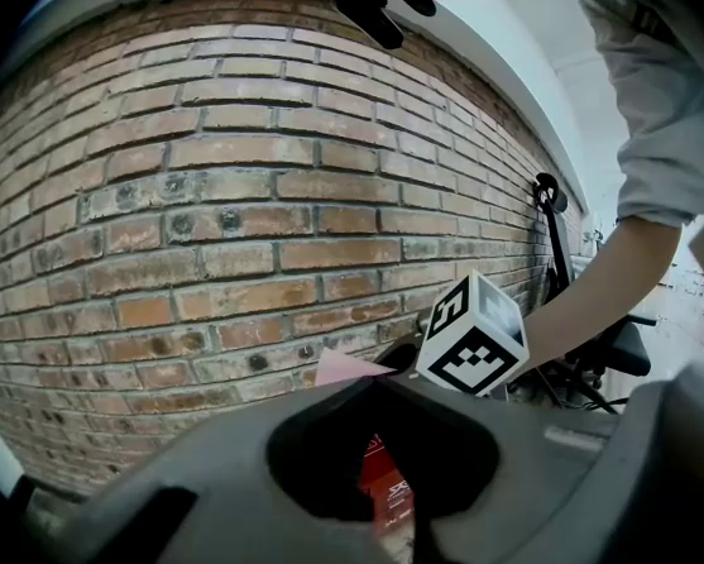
Prompt: At what distance from the camera does point (429, 363) appear?
Response: Around 0.133 meters

Prompt: Give the depth of point (489, 287) relative to the camera.
Response: Around 0.142 meters

Prompt: Tell me how far it is between point (525, 201) and point (394, 118).
Response: Around 0.724 meters

Prompt: Does point (221, 290) fall at a range of less than 0.1 meters from the camera?
Response: Nope

Prompt: Work out which of point (249, 134) and point (525, 201) is closer to the camera.
Response: Point (249, 134)

Prompt: Where along the depth axis is point (394, 118), counting from the camera?
Response: Around 0.333 meters

